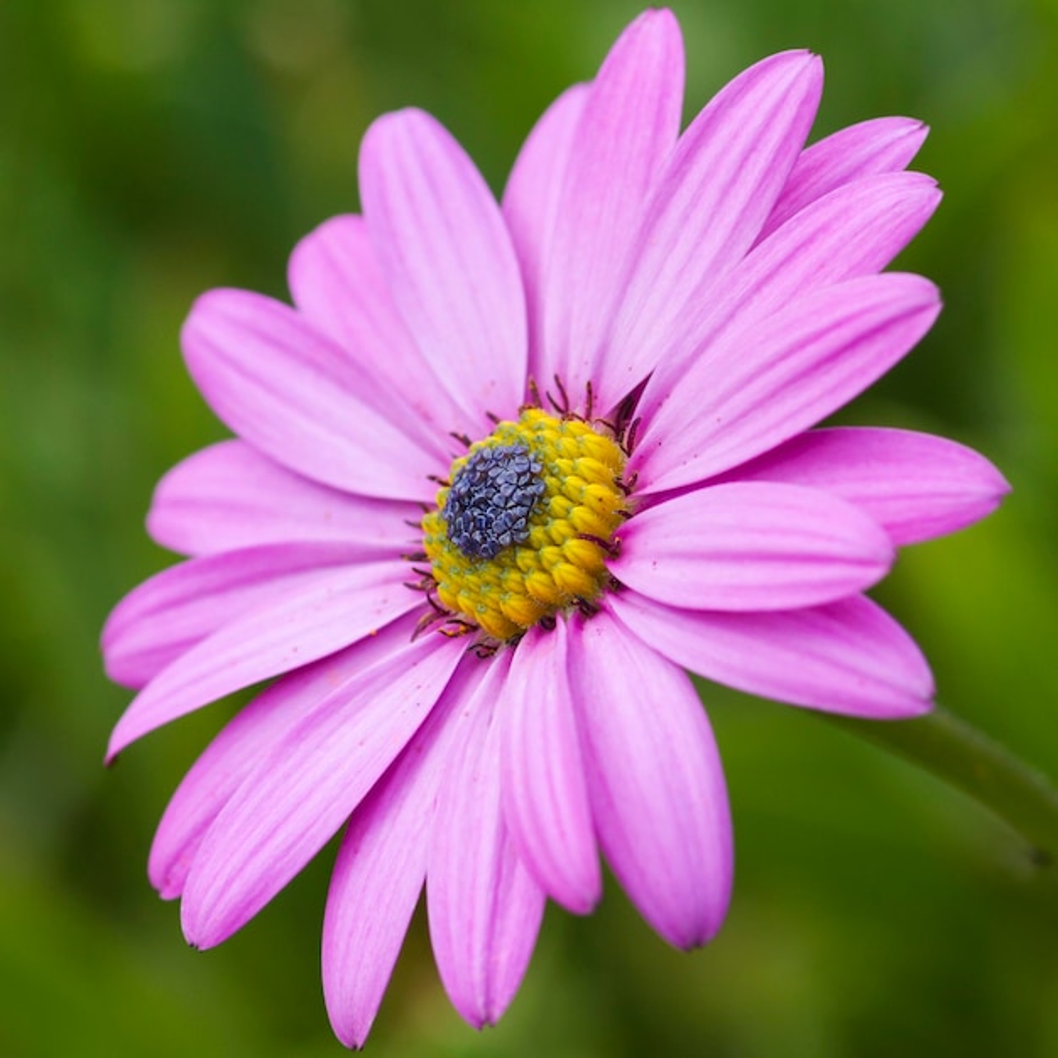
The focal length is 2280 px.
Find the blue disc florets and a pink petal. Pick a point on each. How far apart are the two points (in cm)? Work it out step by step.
Blue disc florets: at (492, 499), depth ~ 14.2 cm
Pink petal: at (607, 193), depth ~ 14.1 cm
Gap in the image plane ~ 2.0 cm
Depth gap = 14.2 - 14.1 = 0.1 cm
Straight-line distance = sqrt(gap in the image plane**2 + depth gap**2) = sqrt(2.0**2 + 0.1**2) = 2.0 cm
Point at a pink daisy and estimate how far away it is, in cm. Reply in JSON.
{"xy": [543, 518], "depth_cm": 14.1}
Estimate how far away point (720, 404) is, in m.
0.128
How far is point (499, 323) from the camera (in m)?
0.150
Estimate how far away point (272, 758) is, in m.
0.136
